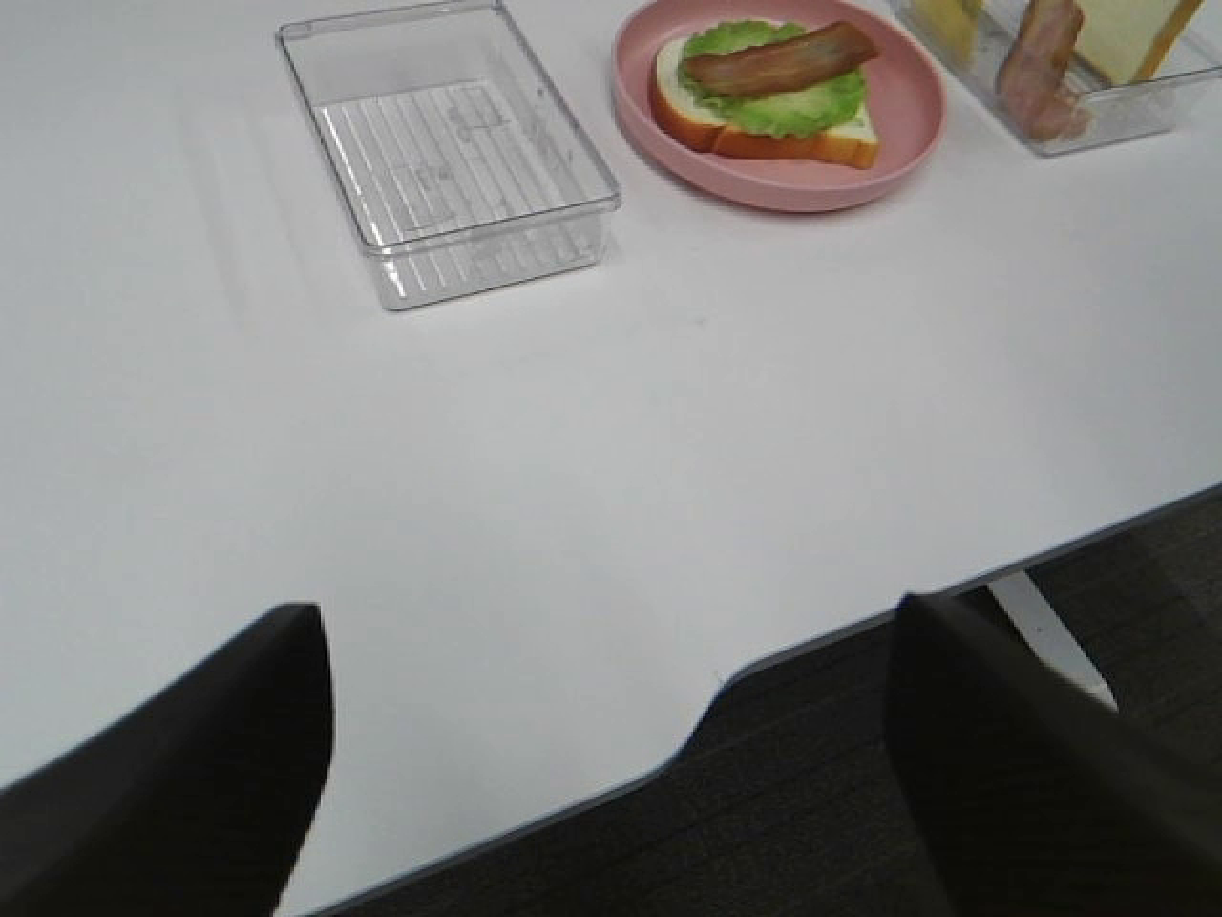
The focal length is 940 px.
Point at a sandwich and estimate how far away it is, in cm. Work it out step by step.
Pixel: (749, 86)
Edges: (650, 87), (865, 96)
Size in the image = √((865 - 650)² + (96 - 87)²) = 215 px
Physical size ≈ 13.2 cm
Depth = focal length · physical size / size in the image = 940 · 13.2 / 215 = 57.7 cm
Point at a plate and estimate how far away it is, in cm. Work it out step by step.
Pixel: (902, 77)
Edges: (617, 106), (944, 106)
Size in the image = 944 - 617 = 327 px
Physical size ≈ 20.2 cm
Depth = focal length · physical size / size in the image = 940 · 20.2 / 327 = 58.1 cm
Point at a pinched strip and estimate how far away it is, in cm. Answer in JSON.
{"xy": [791, 65], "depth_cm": 57.2}
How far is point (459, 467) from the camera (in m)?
0.43
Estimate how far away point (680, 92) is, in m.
0.57
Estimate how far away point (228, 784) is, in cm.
9.0
